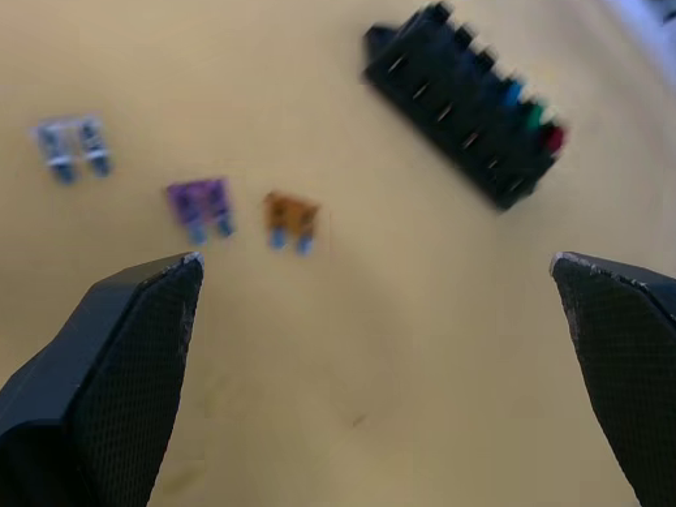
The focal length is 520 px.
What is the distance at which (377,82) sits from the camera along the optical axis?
0.754 feet

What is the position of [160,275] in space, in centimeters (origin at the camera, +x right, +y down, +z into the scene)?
(-2.8, 0.3, 8.1)

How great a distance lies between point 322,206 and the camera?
0.19 metres

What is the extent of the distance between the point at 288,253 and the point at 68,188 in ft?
0.23

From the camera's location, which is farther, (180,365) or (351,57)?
(351,57)

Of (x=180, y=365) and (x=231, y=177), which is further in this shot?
(x=231, y=177)

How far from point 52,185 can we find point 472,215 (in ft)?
0.56

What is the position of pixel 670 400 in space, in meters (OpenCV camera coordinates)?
(0.044, 0.019, 0.069)

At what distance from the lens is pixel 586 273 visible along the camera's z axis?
92 mm

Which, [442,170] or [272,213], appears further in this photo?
[442,170]

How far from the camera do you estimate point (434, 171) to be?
0.24 m

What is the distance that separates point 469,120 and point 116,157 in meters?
0.15

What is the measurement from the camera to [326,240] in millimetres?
185

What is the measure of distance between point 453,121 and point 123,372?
200 millimetres

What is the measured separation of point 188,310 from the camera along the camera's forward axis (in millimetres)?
94

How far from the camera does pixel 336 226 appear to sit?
0.623 feet

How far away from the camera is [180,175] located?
0.17 meters
